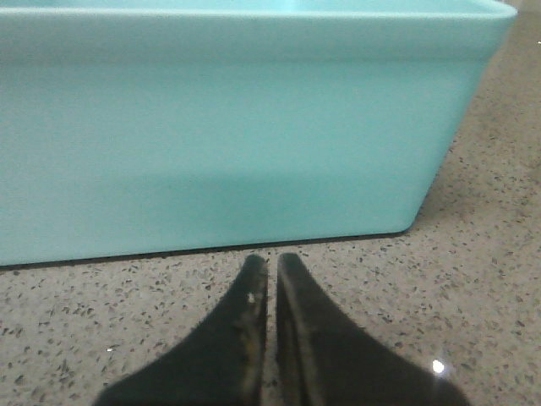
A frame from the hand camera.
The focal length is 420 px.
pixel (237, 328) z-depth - 0.07 meters
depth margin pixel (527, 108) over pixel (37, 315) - 0.18 meters
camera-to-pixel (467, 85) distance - 0.15 meters
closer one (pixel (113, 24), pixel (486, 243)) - pixel (113, 24)
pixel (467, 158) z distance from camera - 0.27 meters
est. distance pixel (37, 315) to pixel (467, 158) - 0.25 meters
